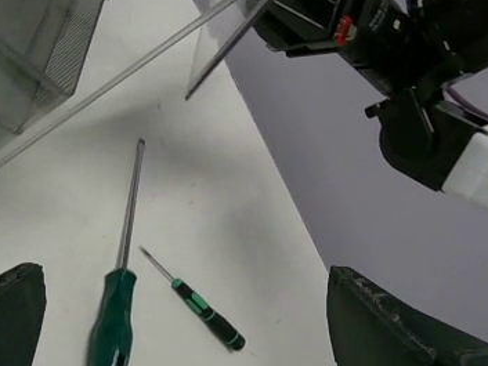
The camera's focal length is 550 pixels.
**How far apart sideways are the gripper tips and the green-handled screwdriver @ (214,321), and in what direction?**
Centering the tool tip on the green-handled screwdriver @ (214,321) calls for a sideways translation of 0.6 inches to the right.

**Distance the end effector must still advance to draw even with the green-handled screwdriver @ (214,321)?**
In the gripper's forward direction, the gap from the tips to the green-handled screwdriver @ (214,321) measures 6.9 inches.

